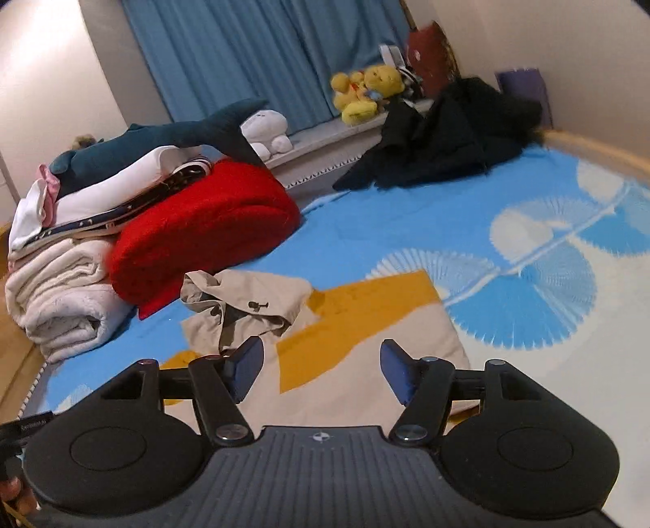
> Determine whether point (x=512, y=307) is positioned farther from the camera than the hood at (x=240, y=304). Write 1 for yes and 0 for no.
0
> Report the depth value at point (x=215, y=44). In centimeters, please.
140.2
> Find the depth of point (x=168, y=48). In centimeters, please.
132.4
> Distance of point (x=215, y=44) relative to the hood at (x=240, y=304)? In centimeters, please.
178.4
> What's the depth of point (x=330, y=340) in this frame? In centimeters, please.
42.2
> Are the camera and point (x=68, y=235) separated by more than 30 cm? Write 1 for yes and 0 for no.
1
